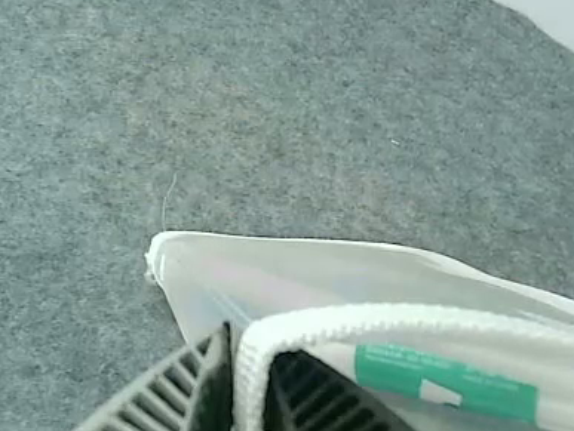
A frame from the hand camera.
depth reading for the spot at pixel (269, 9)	0.382m
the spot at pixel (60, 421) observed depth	0.258m
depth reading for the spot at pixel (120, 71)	0.345m
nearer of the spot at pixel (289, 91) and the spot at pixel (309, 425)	the spot at pixel (309, 425)
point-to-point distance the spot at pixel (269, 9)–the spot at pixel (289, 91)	0.057m
